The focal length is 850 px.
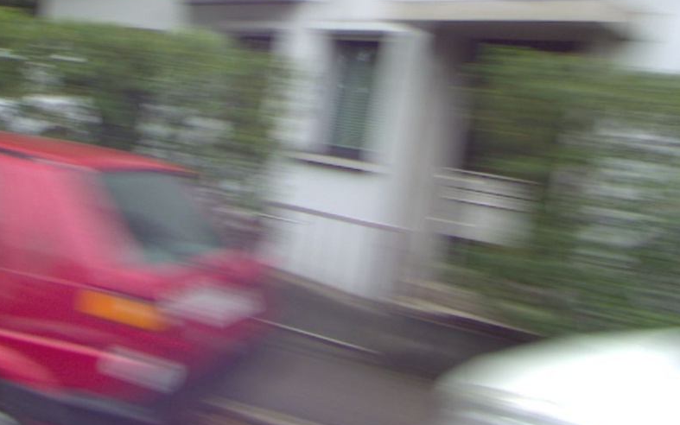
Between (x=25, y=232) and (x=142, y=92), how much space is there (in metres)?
3.44

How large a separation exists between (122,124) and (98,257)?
384 centimetres

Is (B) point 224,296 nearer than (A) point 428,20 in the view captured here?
Yes

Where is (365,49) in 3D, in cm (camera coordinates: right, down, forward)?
(27, -180, 984)

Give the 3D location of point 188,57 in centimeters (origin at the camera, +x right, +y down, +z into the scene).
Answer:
(-118, -116, 650)

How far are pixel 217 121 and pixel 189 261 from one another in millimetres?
3549

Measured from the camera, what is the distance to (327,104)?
9.90 metres

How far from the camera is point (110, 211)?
10.7ft

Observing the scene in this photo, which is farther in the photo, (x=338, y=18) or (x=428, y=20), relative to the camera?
(x=338, y=18)

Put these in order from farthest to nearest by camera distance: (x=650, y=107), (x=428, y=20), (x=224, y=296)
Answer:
1. (x=428, y=20)
2. (x=650, y=107)
3. (x=224, y=296)

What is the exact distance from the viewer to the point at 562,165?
18.0ft

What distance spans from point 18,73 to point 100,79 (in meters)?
1.11

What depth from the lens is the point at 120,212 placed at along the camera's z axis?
3.27 meters

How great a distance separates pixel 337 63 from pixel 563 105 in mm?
4699

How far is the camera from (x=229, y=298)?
12.6 feet

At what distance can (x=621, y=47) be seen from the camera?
24.0ft

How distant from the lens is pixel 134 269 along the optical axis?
3.28m

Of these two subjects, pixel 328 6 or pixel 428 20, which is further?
pixel 328 6

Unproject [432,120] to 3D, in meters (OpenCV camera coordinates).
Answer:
(0.87, -0.86, 8.48)

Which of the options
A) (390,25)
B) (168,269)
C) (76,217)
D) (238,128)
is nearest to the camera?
(76,217)

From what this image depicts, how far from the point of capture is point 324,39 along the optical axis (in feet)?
31.8

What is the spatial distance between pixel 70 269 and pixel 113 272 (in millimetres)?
170

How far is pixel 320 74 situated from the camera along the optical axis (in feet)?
31.9
